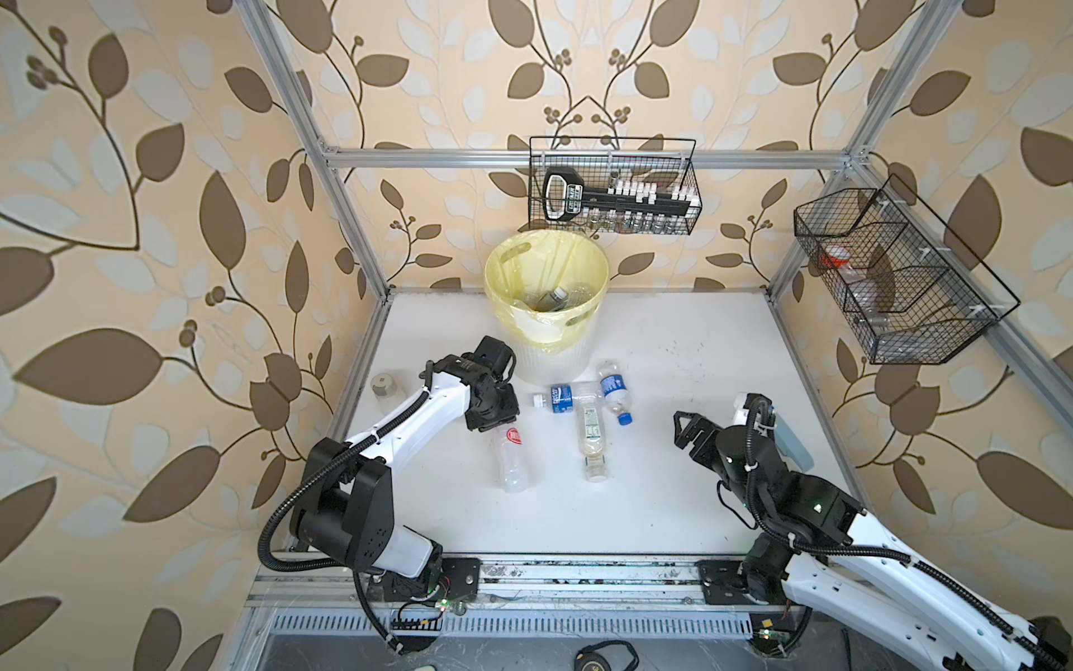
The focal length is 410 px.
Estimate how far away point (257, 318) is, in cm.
76.5
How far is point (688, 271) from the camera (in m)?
1.209
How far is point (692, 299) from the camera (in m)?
1.227
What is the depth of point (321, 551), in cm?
45.2
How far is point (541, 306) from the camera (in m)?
1.036
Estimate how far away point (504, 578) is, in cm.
76.6
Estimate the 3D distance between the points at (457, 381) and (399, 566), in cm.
27.5
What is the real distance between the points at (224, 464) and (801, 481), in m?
0.883
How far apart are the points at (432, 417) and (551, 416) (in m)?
0.455
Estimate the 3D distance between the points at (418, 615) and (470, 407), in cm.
43.5
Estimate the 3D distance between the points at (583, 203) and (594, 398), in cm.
43.1
